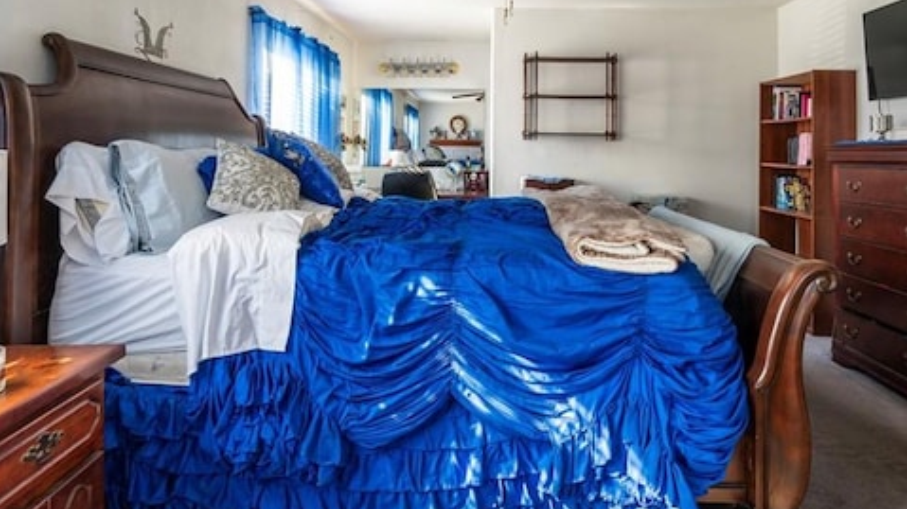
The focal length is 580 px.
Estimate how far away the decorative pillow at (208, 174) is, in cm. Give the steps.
Endpoints: (213, 154), (207, 194)
Physical size ~ 16.9 cm
Apparent size = sqrt((213 - 207)**2 + (194 - 154)**2) = 40 px
Depth = focal length * physical size / apparent size = 580 * 16.9 / 40 = 245.1 cm
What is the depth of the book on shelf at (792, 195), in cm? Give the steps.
Endpoints: (773, 193), (811, 194)
Physical size ~ 29.2 cm
Apparent size = sqrt((811 - 773)**2 + (194 - 193)**2) = 38 px
Depth = focal length * physical size / apparent size = 580 * 29.2 / 38 = 445.7 cm
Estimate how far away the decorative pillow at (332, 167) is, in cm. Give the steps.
Endpoints: (307, 139), (347, 199)
Physical size ~ 41.5 cm
Apparent size = sqrt((347 - 307)**2 + (199 - 139)**2) = 72 px
Depth = focal length * physical size / apparent size = 580 * 41.5 / 72 = 334.3 cm
